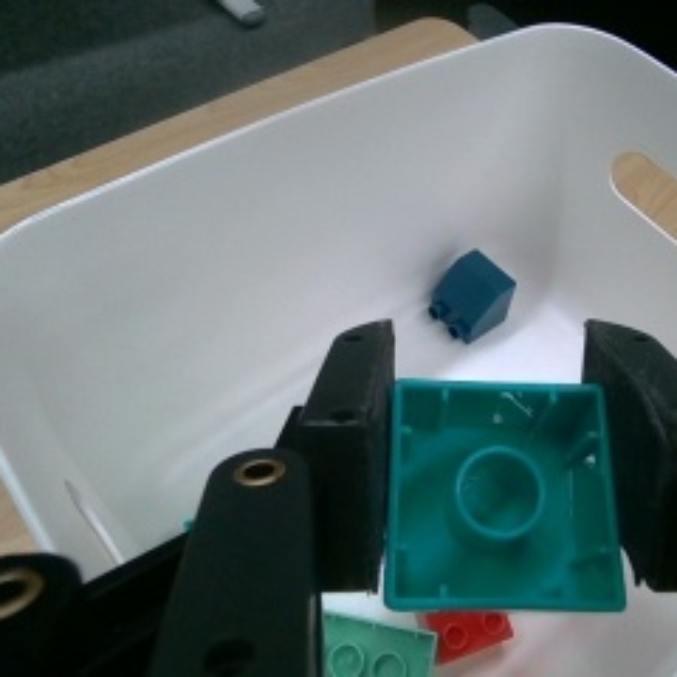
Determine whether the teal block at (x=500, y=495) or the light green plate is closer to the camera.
the teal block
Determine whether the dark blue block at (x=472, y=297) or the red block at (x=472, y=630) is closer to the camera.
the red block
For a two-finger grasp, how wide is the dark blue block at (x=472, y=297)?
0.042m
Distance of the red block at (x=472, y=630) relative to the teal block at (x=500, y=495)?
0.178m
